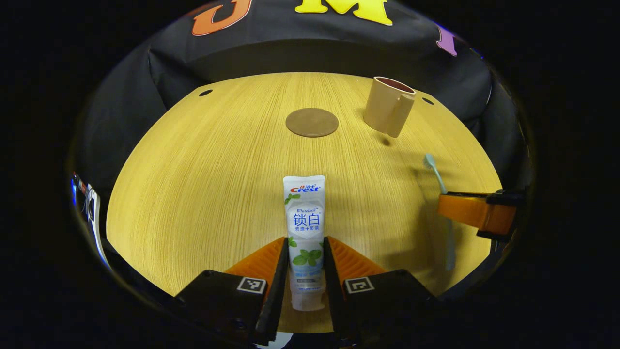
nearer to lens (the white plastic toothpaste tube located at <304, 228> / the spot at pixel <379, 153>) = The white plastic toothpaste tube located at <304, 228>.
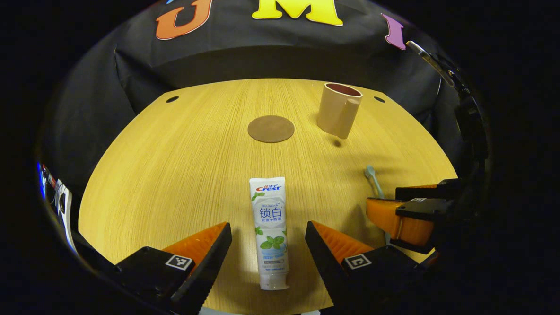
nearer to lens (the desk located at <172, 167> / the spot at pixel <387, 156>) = The desk located at <172, 167>.
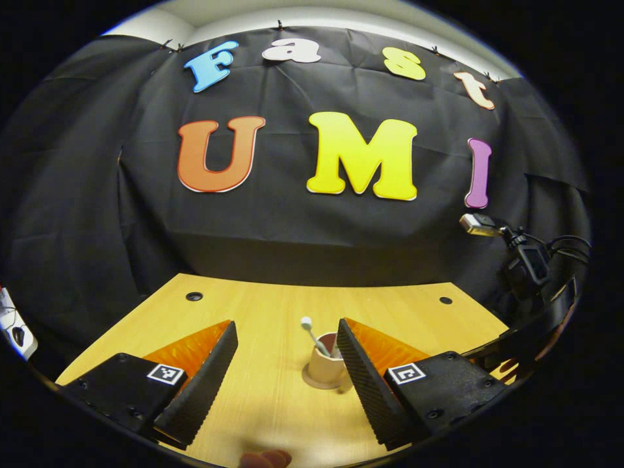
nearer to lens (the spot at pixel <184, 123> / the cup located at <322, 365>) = The cup located at <322, 365>.
